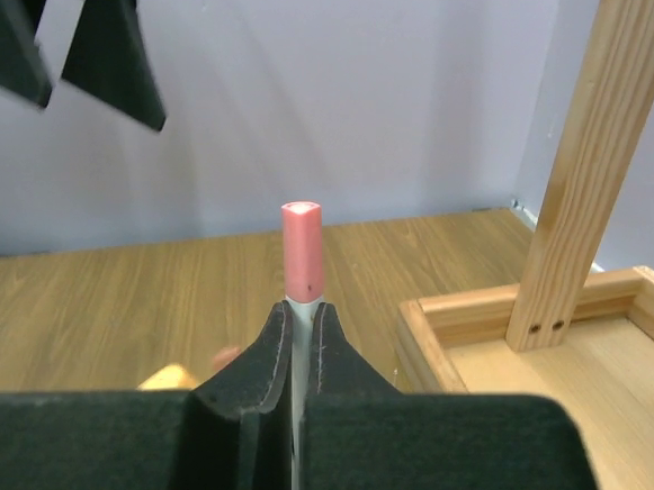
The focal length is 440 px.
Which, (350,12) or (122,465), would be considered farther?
(350,12)

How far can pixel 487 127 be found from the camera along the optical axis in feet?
1.948

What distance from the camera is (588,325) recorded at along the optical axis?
1.308ft

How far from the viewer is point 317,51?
50.8cm

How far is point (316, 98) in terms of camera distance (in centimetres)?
53.6

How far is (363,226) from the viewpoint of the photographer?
1.873 feet

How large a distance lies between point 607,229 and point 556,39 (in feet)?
0.782

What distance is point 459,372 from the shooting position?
357 millimetres

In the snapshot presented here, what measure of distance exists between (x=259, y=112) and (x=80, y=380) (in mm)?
345

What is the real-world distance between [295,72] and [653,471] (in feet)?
1.604

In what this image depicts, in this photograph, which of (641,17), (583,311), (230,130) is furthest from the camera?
(230,130)

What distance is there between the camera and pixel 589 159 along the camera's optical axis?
0.284 m

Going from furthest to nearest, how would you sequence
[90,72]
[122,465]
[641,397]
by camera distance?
[641,397] > [90,72] > [122,465]

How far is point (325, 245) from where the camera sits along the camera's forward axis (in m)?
0.535

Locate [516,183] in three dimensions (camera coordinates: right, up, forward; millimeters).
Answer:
(277, 90, 648)

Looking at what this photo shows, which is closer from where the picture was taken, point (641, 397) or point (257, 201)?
point (641, 397)

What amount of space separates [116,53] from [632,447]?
0.424m

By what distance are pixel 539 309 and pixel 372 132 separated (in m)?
0.313

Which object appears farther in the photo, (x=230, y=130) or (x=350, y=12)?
(x=230, y=130)

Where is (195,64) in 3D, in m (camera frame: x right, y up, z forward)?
(-0.147, 0.202, 0.495)

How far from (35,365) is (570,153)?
1.488ft

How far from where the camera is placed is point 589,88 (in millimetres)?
263

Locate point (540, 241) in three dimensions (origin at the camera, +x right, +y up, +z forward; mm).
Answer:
(157, 3, 324)
